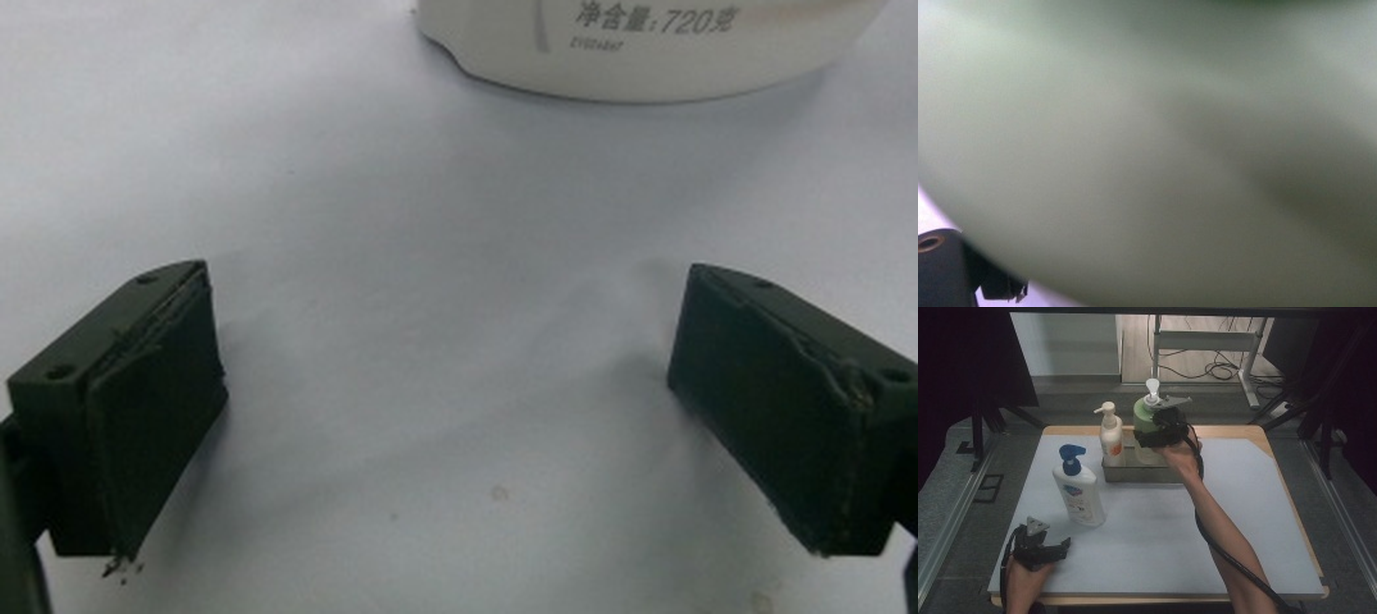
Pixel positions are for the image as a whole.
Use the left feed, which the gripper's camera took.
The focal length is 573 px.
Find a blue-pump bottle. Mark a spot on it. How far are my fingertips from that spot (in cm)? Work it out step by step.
Where the fingertips would meet: at (436, 279), depth ≈ 10.8 cm
Blue-pump bottle: at (642, 38), depth ≈ 10.9 cm
Forward = object depth - fingertip depth = 10.9 - 10.8 = 0.1 cm
Right of the fingertips ≈ 4.0 cm
Down from the fingertips ≈ -4.6 cm
Straight-line distance = √(forward² + right² + down²) = √(0.1² + 4.0² + (-4.6)²) = 6.1 cm
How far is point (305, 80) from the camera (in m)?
0.132
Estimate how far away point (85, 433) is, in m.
0.061
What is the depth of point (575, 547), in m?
0.092
